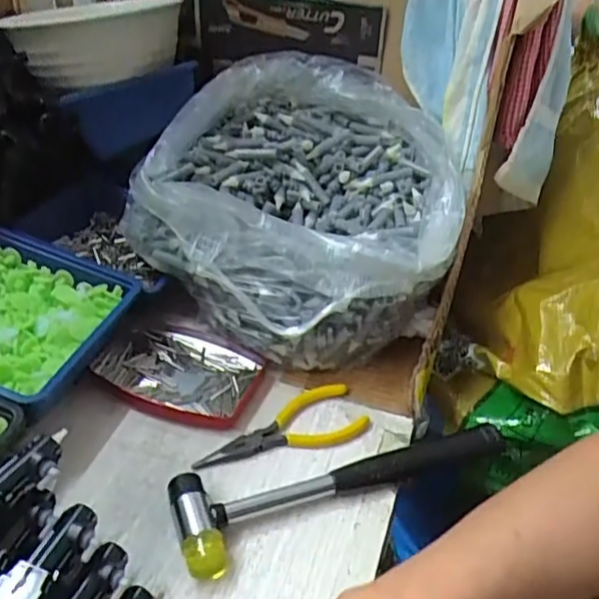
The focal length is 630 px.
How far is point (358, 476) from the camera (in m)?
0.40
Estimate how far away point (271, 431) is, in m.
0.44
